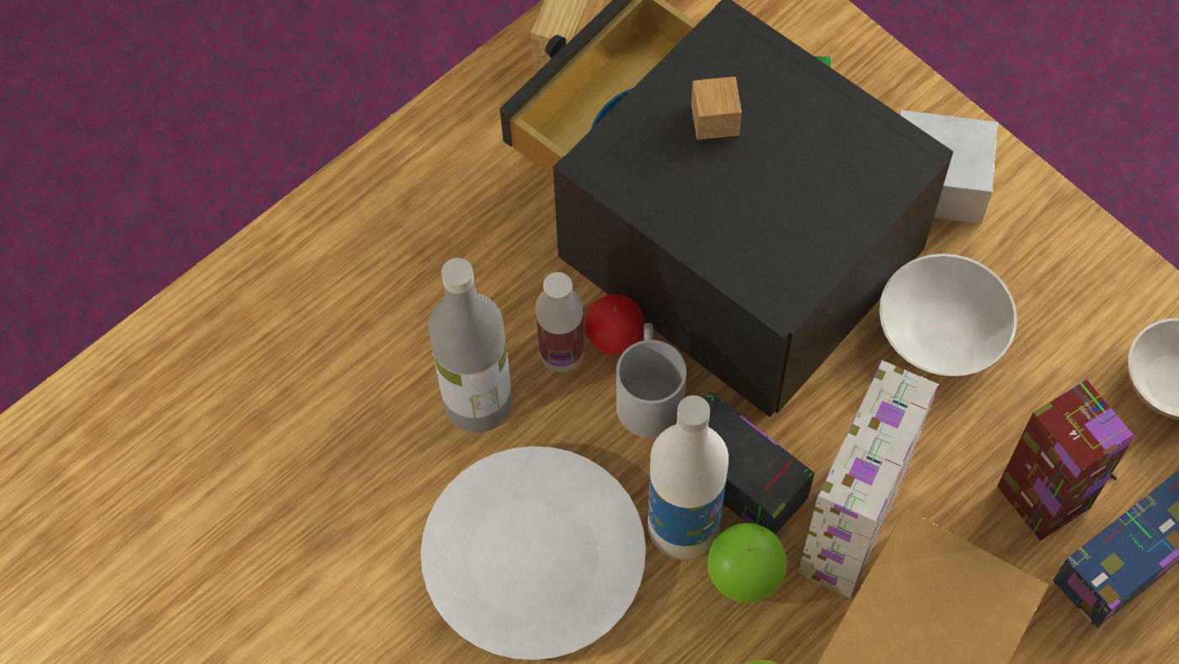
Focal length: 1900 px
From this vantage point, how far off is the bottle located at (470,352)? Roughly is fine. About 1.9 metres.
Please tell me the depth of the bowl located at (948,314) as seen from the camera. Roughly is fine. About 2.1 metres.
For this image, determine the depth of the box located at (758,470). Roughly is fine. About 2.0 metres.
the depth at the surface at (552,61)? Roughly is fine. About 2.1 metres.
Find out if the surface at (690,216) is farther than 3 metres from the camera
(yes/no) No.
